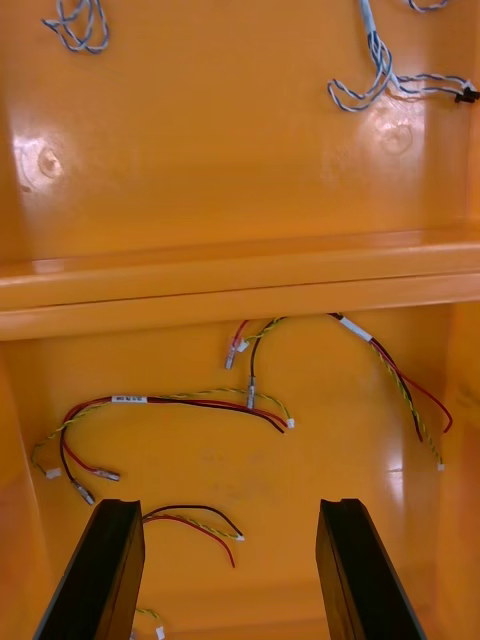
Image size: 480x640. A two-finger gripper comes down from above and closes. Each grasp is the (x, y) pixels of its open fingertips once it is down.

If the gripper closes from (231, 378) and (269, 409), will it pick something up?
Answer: No

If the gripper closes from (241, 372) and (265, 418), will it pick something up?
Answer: No

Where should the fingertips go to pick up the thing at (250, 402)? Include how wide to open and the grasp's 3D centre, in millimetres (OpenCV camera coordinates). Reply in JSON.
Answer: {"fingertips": [[231, 387], [271, 389]], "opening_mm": 28, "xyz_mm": [14, 47, 268]}

